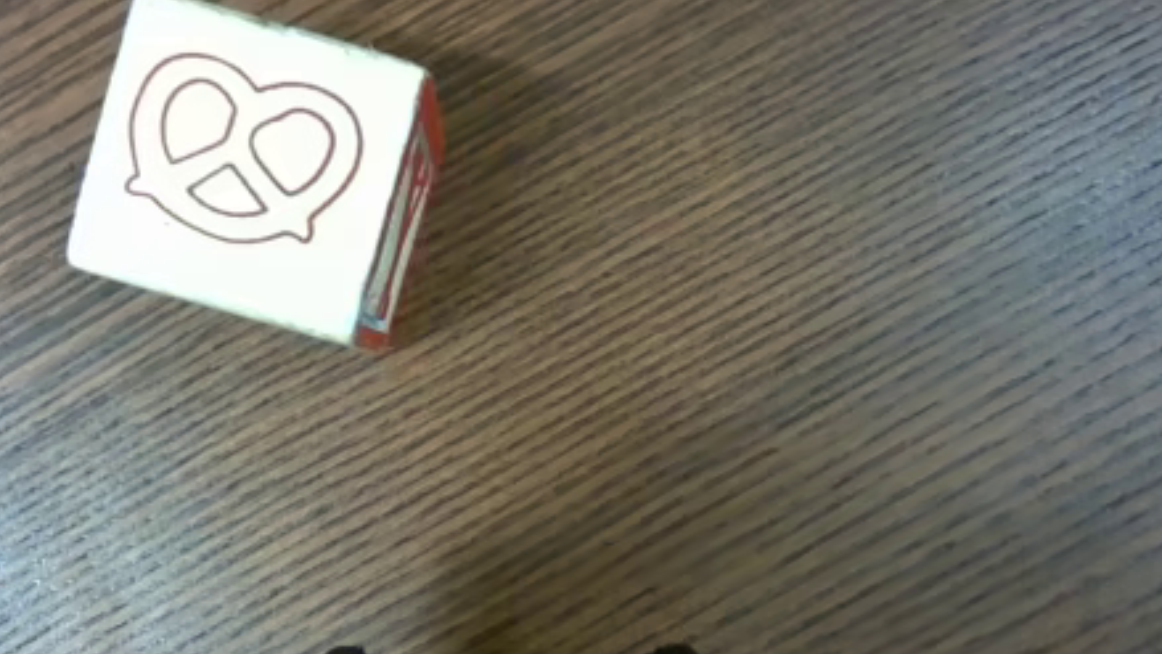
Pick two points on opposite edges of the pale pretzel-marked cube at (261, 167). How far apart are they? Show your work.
Actual size ~ 2.9 cm
Endpoints: (222, 307), (300, 29)
Size in the image = sqrt((300 - 222)**2 + (307 - 29)**2) = 289 px
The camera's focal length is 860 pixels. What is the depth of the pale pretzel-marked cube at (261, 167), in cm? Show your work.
Depth = focal length * actual size / size in the image = 860 * 2.9 / 289 = 8.6 cm
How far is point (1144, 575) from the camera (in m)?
0.121
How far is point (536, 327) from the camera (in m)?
0.118
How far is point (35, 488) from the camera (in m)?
0.118
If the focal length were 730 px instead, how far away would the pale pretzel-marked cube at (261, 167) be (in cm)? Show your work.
Depth = focal length * actual size / size in the image = 730 * 2.9 / 289 = 7.3 cm
